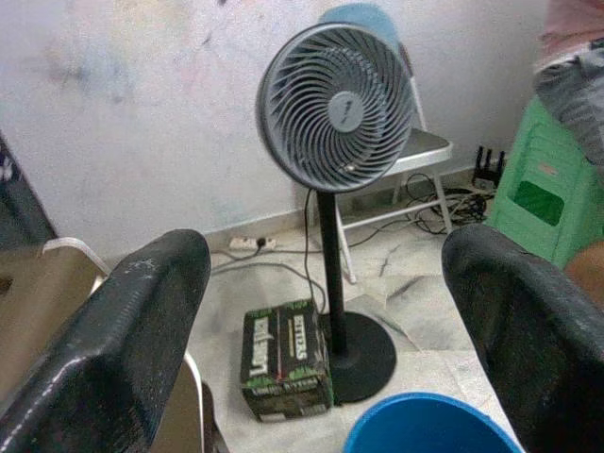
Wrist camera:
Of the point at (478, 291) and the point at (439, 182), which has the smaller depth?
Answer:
point at (478, 291)
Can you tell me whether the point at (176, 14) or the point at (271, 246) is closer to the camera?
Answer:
point at (176, 14)
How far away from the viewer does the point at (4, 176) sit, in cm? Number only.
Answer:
93.8
